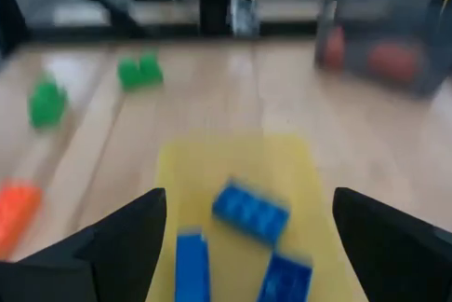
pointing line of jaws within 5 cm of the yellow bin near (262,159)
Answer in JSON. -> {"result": false}
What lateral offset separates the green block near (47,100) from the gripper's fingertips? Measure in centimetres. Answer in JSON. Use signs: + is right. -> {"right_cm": -22.3}
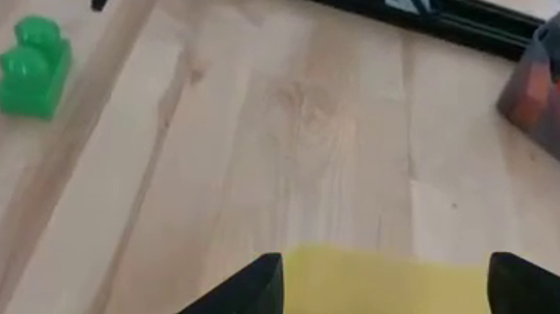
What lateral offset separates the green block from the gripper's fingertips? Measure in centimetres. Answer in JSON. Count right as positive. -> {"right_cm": -20.1}
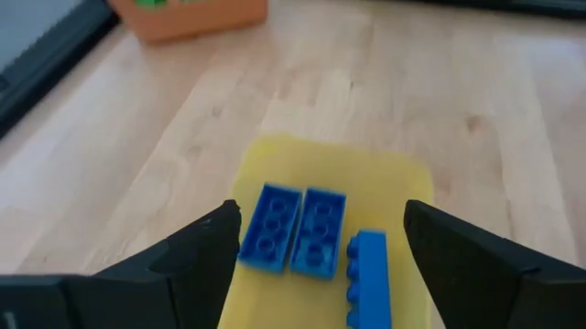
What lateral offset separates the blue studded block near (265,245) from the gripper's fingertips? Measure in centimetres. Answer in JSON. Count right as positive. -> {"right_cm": -3.2}
